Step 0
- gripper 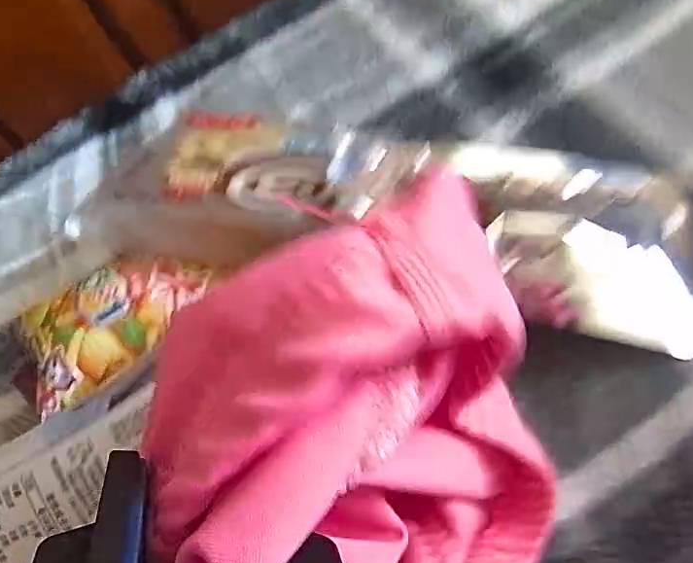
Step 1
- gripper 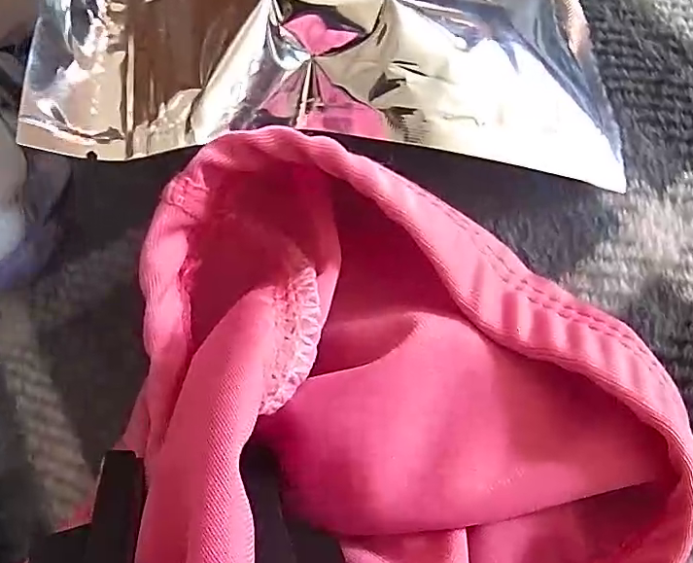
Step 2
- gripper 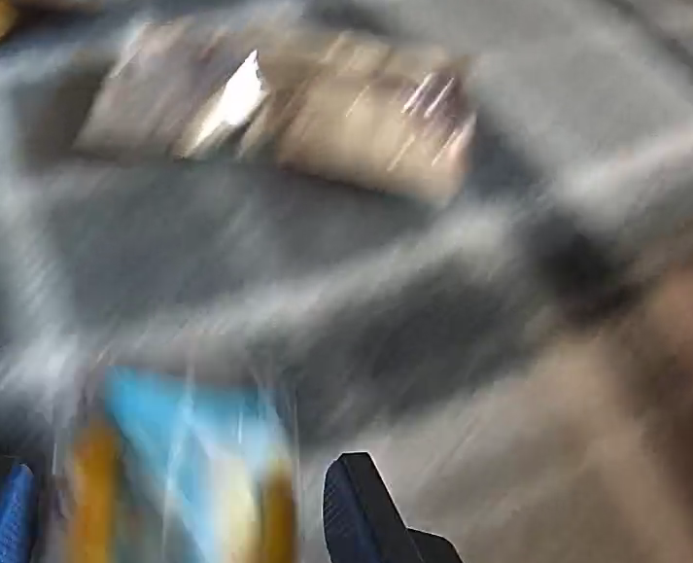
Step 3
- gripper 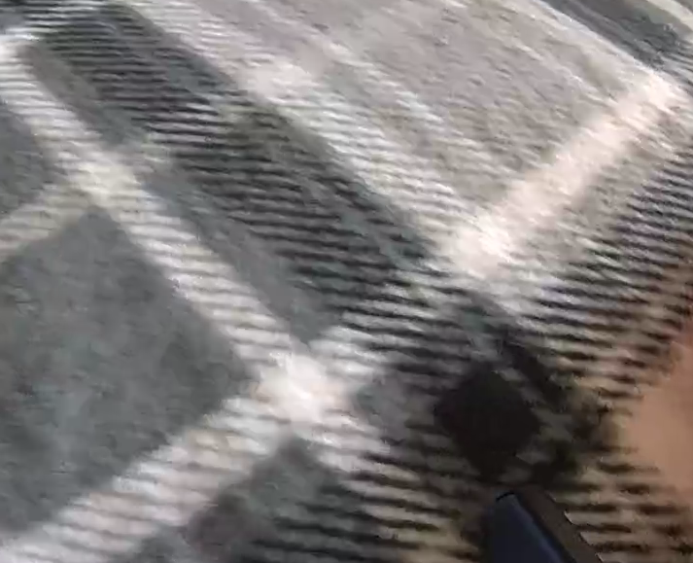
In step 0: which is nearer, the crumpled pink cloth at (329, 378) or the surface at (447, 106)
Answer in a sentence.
The crumpled pink cloth at (329, 378) and the surface at (447, 106) differ in depth, and the closer of them is the crumpled pink cloth at (329, 378).
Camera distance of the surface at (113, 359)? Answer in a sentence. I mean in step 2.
Relative to the camera, the surface at (113, 359) sits at a depth of 15.9 cm.
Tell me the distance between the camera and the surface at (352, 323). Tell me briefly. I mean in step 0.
The surface at (352, 323) sits 9.9 cm from the camera.
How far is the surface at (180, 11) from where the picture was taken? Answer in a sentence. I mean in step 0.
The surface at (180, 11) has a depth from the camera of 36.8 cm.
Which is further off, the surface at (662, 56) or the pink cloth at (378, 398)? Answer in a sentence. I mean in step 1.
Of the surface at (662, 56) and the pink cloth at (378, 398), the camera is farther from the surface at (662, 56).
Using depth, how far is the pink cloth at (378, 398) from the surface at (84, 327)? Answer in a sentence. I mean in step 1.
The direct distance between the pink cloth at (378, 398) and the surface at (84, 327) works out to 8.5 cm.
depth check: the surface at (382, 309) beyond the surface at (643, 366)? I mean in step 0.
no
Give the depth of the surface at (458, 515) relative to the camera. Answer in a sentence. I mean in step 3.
The estimated depth of the surface at (458, 515) from the camera is 10.9 cm.
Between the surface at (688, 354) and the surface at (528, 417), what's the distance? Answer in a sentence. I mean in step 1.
Measured point to point, the surface at (688, 354) and the surface at (528, 417) are 4.6 cm apart.
